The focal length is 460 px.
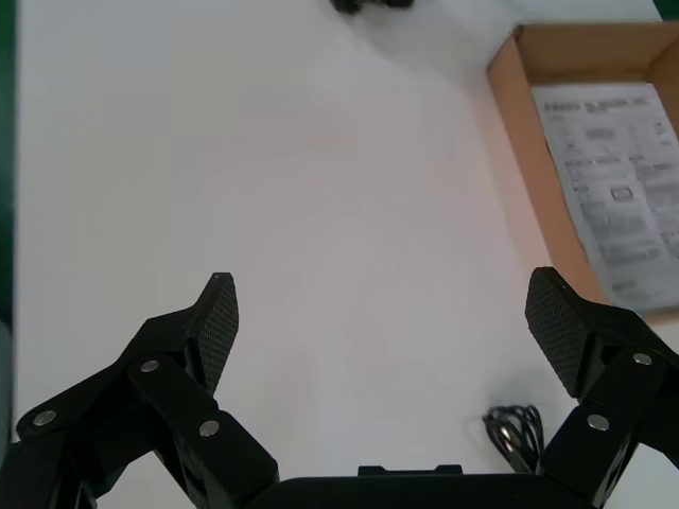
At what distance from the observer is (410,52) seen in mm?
412

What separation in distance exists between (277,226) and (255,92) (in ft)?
0.374

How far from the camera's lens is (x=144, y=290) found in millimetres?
304

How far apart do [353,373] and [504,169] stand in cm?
21.8

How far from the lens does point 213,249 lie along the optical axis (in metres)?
0.321

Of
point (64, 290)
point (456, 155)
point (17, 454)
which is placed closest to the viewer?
point (17, 454)

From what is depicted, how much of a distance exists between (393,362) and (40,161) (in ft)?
0.907

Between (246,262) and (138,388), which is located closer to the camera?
(138,388)

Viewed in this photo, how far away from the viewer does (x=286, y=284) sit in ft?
1.061

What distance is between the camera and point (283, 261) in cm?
32.8

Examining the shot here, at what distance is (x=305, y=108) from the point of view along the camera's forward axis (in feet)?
1.221

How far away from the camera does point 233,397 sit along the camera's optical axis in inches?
11.54

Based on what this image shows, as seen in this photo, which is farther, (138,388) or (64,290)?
(64,290)

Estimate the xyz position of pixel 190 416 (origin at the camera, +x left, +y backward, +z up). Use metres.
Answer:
(0.027, -0.084, -0.029)

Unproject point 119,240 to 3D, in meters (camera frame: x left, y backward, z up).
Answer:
(0.146, -0.311, 0.009)

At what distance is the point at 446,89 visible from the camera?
16.02 inches

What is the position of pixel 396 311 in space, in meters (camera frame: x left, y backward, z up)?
(-0.041, -0.332, -0.041)

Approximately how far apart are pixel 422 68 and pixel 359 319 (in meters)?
0.235

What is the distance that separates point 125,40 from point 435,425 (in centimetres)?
36.5

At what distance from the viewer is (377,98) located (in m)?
0.390

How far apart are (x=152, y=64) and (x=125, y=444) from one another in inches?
13.10

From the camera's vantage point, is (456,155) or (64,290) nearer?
(64,290)

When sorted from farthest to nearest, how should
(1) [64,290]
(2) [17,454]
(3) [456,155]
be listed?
(3) [456,155] > (1) [64,290] > (2) [17,454]
